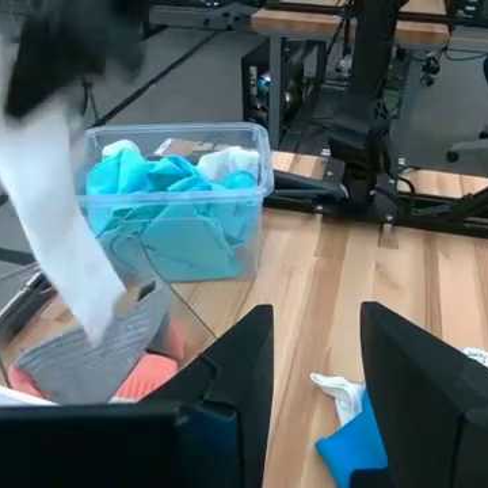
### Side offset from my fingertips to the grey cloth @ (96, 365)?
180 mm left.

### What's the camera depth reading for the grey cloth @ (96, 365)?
397 mm.

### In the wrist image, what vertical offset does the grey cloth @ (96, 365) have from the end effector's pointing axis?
180 mm down.

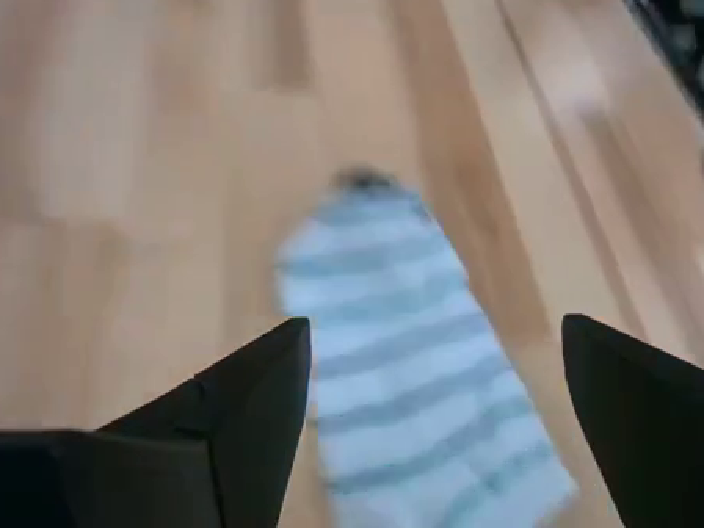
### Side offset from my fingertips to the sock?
8 mm left.

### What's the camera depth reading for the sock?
202 mm.

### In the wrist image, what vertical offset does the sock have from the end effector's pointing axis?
59 mm down.

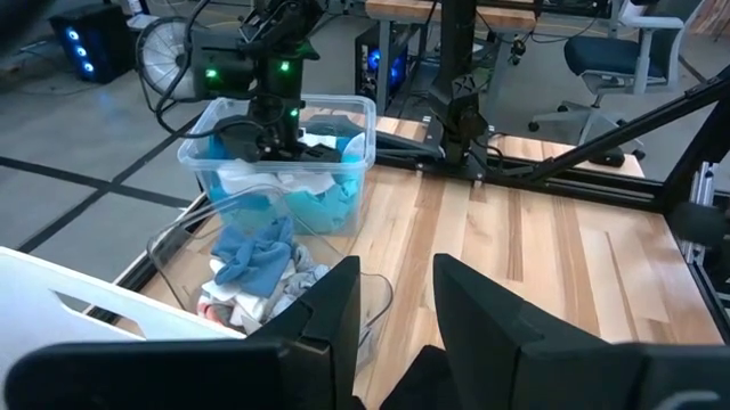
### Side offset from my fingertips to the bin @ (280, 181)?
132 mm left.

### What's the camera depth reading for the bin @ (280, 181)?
509 mm.

